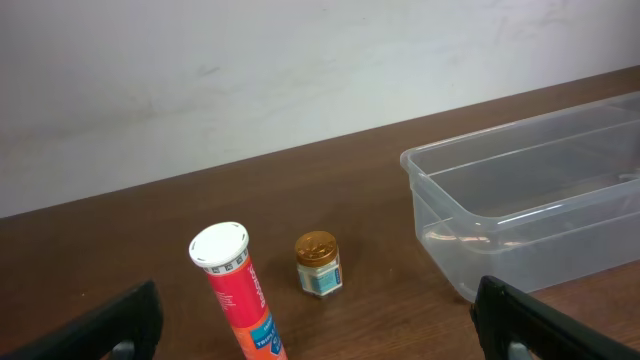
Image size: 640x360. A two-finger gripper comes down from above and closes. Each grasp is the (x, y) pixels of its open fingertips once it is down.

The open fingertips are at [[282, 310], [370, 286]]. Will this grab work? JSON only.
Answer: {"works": false, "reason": "misses"}

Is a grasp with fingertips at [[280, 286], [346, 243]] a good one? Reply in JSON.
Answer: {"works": true}

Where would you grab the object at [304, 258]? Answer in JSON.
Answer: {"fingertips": [[288, 275], [350, 260]]}

